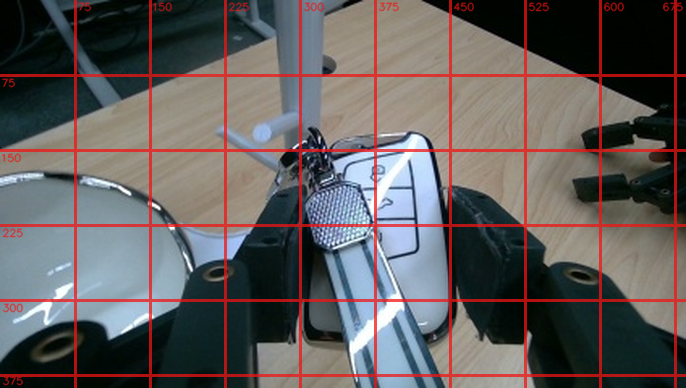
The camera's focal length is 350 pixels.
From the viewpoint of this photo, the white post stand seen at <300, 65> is 6.0 inches away.
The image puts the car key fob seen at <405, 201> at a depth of 4.2 inches.
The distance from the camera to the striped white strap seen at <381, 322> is 2.8 inches.
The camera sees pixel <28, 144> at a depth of 13.0 inches.
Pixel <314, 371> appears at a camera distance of 9.1 inches.
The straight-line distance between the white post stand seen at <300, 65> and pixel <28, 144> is 13.1 inches.
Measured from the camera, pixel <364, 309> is 2.9 inches away.
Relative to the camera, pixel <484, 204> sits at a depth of 3.5 inches.
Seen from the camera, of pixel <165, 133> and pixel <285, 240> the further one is pixel <165, 133>.
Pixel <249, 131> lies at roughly 14.1 inches from the camera.
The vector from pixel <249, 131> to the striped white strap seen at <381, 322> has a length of 12.5 inches.
